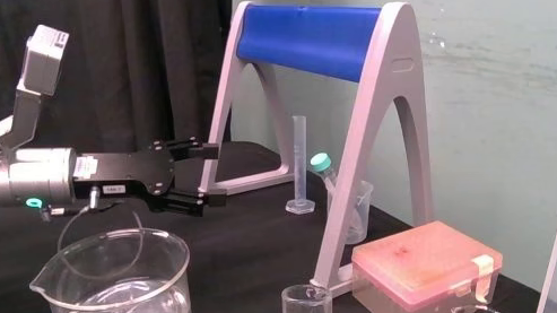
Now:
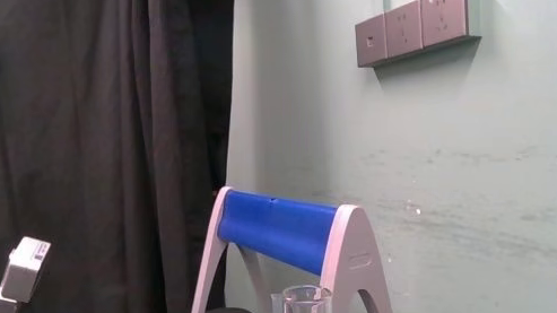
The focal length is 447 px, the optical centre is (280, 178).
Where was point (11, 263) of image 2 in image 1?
[31, 51]
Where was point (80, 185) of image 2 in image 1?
[75, 15]
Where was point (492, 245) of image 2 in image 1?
[518, 78]
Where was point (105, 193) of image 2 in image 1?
[103, 24]
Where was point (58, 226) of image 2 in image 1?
hidden
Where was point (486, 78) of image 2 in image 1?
out of view
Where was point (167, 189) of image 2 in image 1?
[173, 16]
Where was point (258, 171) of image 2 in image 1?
hidden
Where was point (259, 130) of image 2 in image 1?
out of view
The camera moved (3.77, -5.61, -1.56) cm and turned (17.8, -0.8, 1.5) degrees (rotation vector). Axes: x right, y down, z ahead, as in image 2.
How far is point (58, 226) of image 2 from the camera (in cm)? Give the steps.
Match in image 1: hidden, so can't triangulate
Depth ≈ 121.3 cm
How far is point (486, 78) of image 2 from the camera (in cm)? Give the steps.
Match in image 1: out of view, so can't triangulate
Depth ≈ 69.9 cm
